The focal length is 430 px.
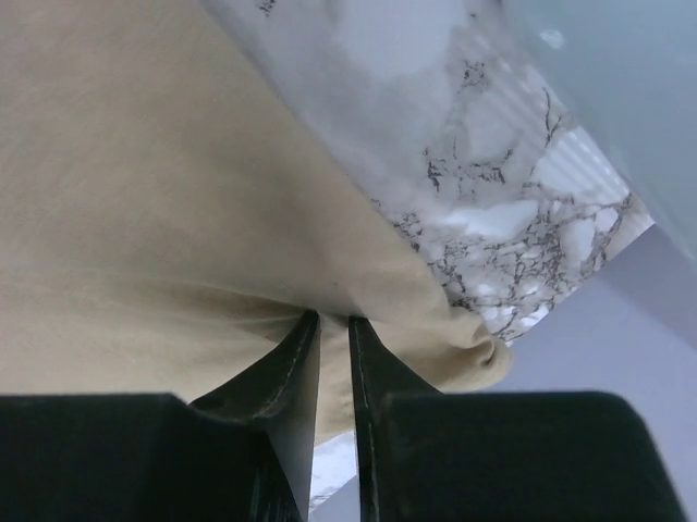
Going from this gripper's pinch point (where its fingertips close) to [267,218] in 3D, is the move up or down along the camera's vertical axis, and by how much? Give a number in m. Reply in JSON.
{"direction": "up", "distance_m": 0.032}

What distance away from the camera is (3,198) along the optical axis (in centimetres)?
9.0

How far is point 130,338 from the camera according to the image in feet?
0.424

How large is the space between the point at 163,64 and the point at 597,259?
194 millimetres

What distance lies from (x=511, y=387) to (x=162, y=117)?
0.264 meters

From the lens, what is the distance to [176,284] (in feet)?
0.393

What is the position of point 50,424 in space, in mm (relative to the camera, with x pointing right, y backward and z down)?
(-24, -33, 13)

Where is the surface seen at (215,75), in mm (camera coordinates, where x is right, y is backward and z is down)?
(-28, -88, -39)

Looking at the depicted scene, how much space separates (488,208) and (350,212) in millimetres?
53

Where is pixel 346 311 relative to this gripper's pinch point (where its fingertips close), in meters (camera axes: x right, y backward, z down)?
(0.004, -0.001, -0.003)

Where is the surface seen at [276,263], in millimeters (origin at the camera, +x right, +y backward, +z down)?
(-22, -126, 0)

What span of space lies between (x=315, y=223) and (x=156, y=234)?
42 millimetres

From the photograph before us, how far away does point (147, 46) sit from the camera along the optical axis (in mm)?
80

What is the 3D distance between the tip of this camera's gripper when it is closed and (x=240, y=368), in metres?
0.040

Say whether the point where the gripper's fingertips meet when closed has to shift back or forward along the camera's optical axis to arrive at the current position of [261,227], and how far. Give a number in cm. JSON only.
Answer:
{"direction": "back", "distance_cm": 3.1}

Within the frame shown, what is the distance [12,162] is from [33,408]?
76mm

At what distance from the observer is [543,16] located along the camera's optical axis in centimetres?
10.1

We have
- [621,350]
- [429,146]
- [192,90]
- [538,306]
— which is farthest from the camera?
[621,350]

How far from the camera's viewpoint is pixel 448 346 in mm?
184

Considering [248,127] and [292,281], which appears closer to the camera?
[248,127]

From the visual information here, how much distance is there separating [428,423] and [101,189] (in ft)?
0.308

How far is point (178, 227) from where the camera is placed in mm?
109

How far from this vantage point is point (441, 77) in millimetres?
106

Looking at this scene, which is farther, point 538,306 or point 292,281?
point 538,306

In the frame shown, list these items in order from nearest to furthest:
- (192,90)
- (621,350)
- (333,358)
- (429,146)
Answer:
(192,90) → (429,146) → (333,358) → (621,350)

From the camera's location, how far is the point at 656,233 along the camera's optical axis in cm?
24.2
